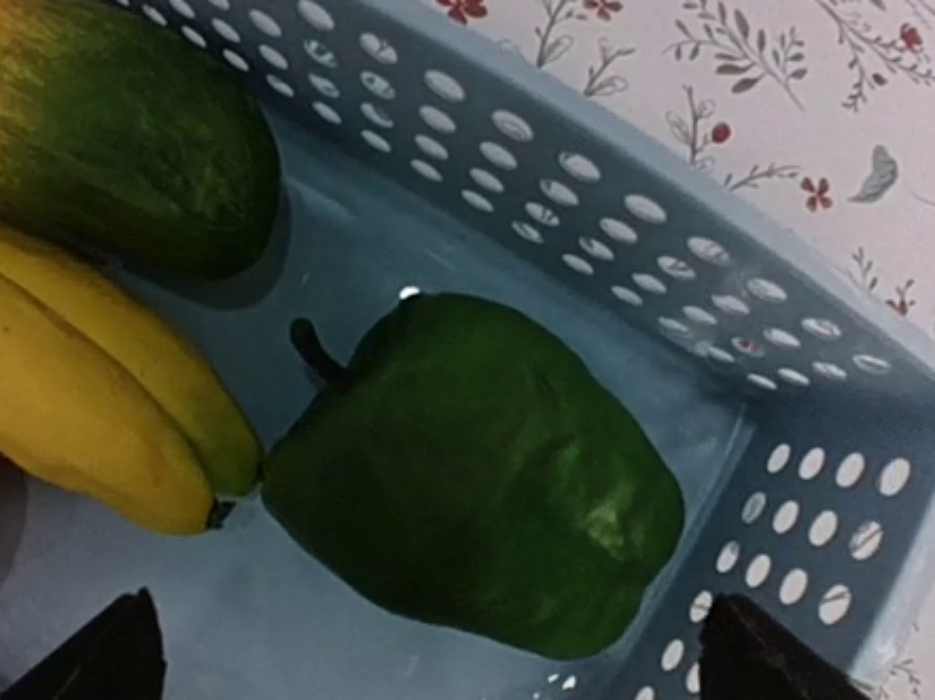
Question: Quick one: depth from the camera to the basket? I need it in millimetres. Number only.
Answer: 162

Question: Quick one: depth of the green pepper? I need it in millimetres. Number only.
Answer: 127

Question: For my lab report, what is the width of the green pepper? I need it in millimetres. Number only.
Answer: 62

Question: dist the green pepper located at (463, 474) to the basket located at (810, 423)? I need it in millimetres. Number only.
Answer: 97

